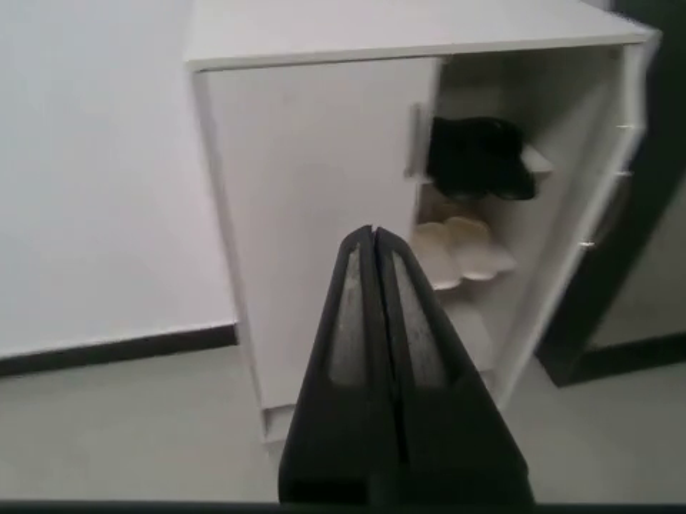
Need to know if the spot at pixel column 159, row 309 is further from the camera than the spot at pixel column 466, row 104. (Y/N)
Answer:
Y
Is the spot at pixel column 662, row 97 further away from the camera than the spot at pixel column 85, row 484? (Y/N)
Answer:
N
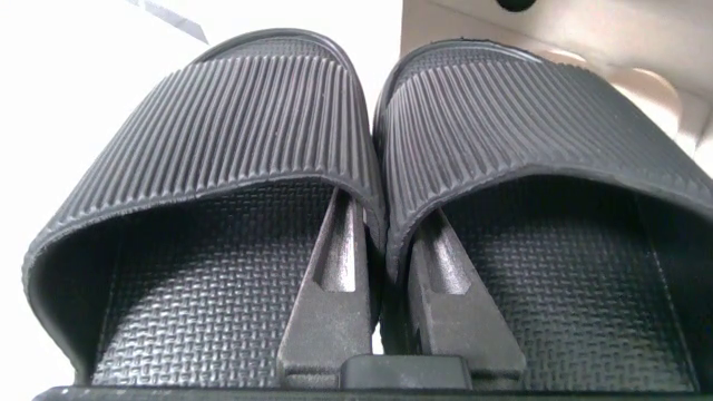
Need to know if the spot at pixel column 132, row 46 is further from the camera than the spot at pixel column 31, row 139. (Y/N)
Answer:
Y
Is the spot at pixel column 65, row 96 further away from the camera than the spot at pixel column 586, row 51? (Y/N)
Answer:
Y
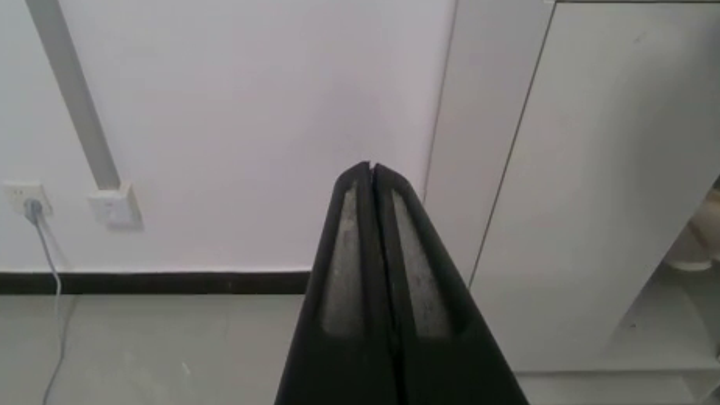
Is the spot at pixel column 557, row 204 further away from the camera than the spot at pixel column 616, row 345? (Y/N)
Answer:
N
